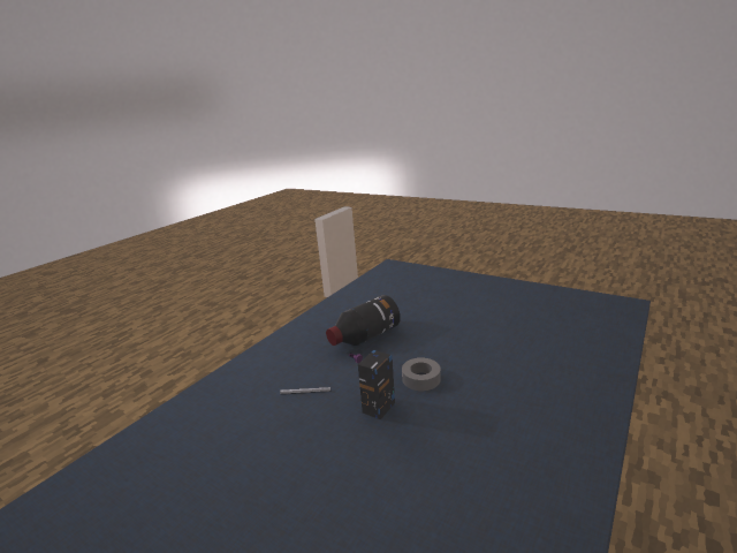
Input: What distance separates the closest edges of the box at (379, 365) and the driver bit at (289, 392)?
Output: around 7 centimetres
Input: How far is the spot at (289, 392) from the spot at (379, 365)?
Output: around 17 centimetres
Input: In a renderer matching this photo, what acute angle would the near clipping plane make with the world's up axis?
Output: around 23°
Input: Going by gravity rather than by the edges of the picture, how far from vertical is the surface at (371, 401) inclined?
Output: around 0°
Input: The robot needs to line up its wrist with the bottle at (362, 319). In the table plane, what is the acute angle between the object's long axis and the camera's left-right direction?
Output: around 40°
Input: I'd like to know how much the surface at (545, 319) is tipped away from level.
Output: around 0°
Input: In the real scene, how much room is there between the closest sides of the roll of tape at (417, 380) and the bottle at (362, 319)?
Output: around 10 centimetres
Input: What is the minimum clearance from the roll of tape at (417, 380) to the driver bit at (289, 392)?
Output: around 11 centimetres
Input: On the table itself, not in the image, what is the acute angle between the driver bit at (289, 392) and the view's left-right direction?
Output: around 0°
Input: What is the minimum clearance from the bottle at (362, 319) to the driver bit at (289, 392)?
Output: around 9 centimetres
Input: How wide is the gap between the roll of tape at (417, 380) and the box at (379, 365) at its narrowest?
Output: around 4 centimetres
